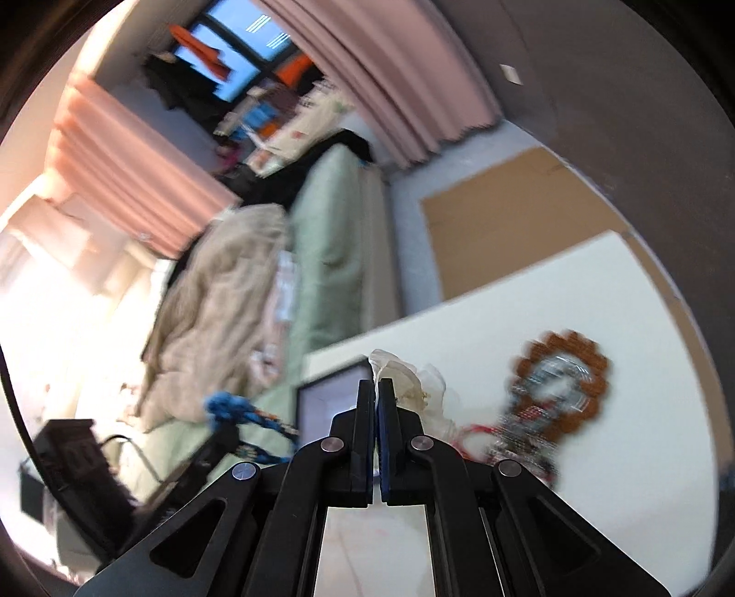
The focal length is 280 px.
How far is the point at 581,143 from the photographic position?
60.9cm

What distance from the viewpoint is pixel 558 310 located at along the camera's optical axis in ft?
0.729

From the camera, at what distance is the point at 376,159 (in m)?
1.454

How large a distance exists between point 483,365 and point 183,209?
2151 mm

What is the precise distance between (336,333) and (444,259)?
2.007 feet

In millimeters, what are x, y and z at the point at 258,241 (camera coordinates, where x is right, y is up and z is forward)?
(-284, 187, 652)

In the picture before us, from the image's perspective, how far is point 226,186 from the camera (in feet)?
5.309

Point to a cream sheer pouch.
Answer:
(405,374)

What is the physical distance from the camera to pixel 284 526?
0.152ft

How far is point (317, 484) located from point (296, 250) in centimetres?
67.7

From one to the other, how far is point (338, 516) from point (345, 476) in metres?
0.246

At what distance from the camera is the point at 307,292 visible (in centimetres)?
54.7

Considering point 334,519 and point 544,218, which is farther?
point 544,218

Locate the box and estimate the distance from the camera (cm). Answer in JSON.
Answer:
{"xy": [322, 404], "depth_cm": 32.4}

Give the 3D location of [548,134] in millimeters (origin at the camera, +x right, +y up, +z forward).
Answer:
(728, 750, 818)

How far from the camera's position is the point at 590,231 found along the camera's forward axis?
649mm

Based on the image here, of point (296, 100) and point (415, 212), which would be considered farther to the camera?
point (296, 100)

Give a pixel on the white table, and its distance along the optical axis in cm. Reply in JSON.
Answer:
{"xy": [597, 293], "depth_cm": 20.0}

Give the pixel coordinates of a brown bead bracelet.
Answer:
(563, 380)

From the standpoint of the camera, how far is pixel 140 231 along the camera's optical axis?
5.402ft

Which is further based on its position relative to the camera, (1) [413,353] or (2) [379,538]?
(1) [413,353]
